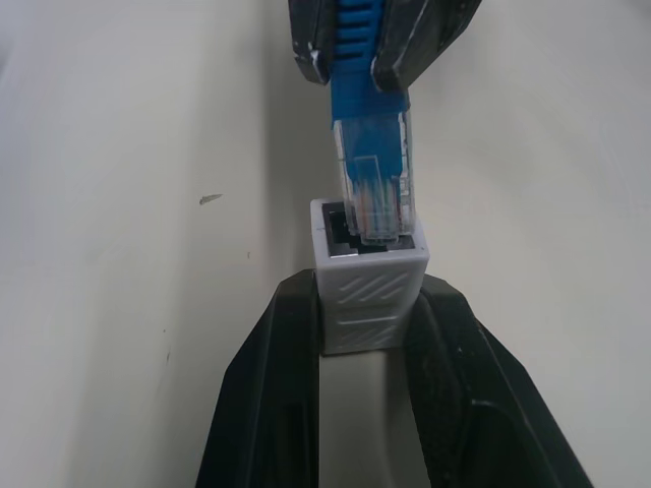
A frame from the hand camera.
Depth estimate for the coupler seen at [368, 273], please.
About 73 mm.
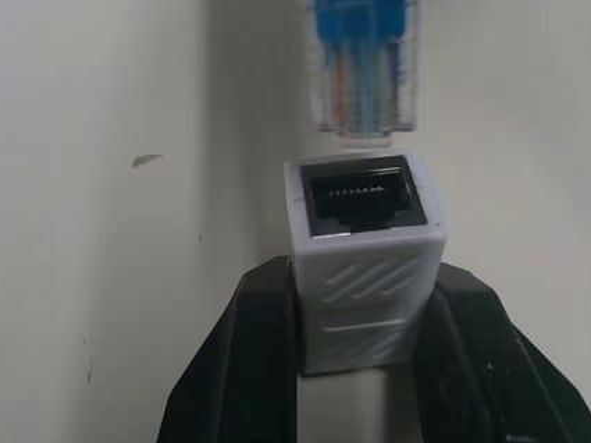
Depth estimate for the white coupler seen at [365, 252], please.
About 74 mm.
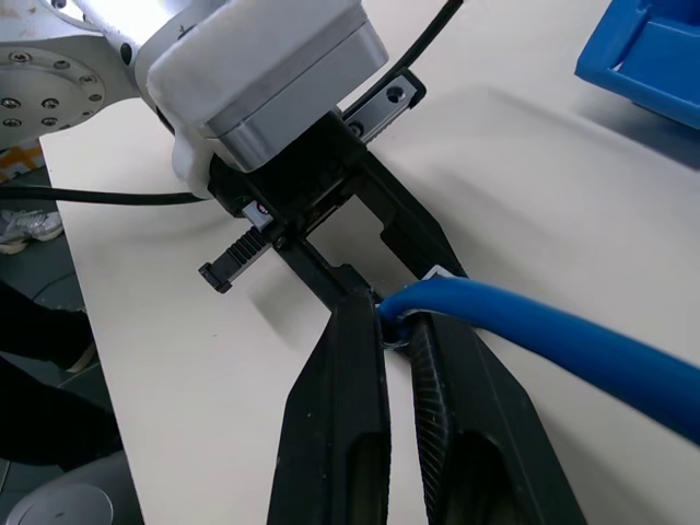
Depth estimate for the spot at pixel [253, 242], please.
About 158 mm.
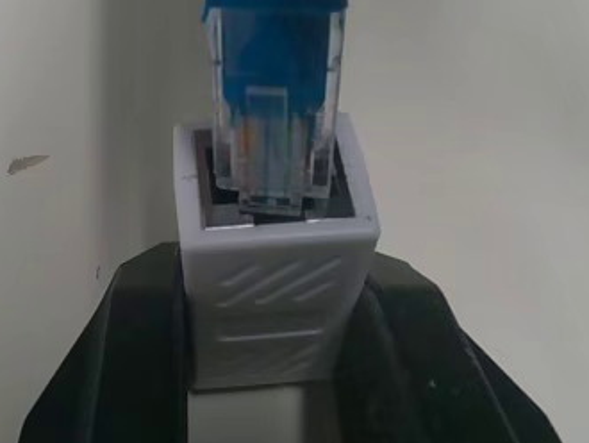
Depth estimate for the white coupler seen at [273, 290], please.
About 78 mm.
